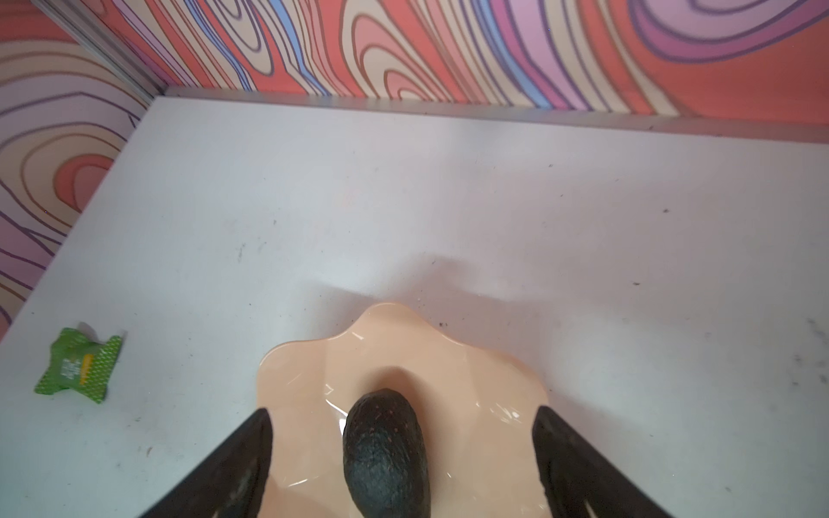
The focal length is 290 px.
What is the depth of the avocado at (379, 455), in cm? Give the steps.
Real span: about 5.7 cm
Edges: (343, 460), (425, 451)
Apparent span = sqrt((425 - 343)^2 + (460 - 451)^2) = 82 px
Depth = focal length * real span / apparent span = 290 * 5.7 / 82 = 20.2 cm
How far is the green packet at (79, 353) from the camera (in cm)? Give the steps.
Real span: about 6.1 cm
Edges: (74, 389), (83, 334)
Apparent span = sqrt((83 - 74)^2 + (389 - 334)^2) = 56 px
Depth = focal length * real span / apparent span = 290 * 6.1 / 56 = 31.6 cm
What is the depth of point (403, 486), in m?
0.184
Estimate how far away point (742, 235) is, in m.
0.236
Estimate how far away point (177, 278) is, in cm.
35.7
